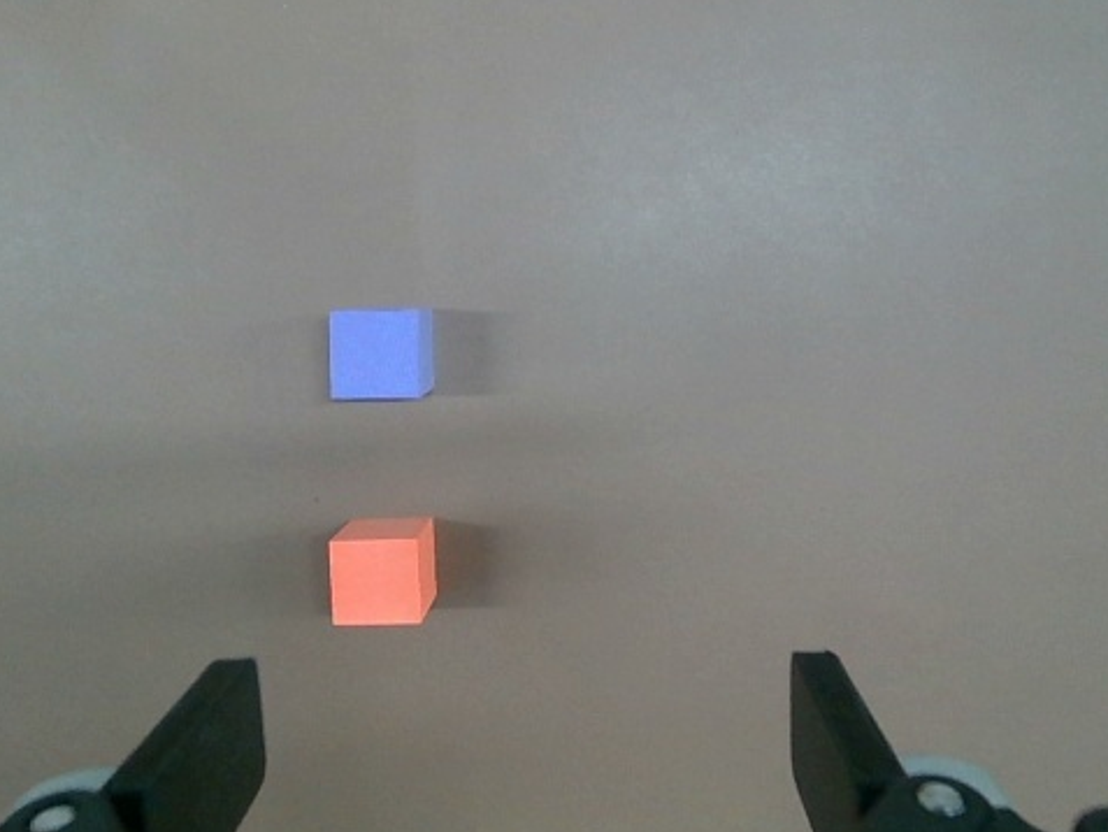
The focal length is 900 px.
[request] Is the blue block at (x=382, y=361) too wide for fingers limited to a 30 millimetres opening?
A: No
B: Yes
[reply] B: Yes
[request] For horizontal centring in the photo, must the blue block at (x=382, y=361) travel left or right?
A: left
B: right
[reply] B: right
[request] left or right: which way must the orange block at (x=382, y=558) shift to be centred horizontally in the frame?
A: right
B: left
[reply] A: right
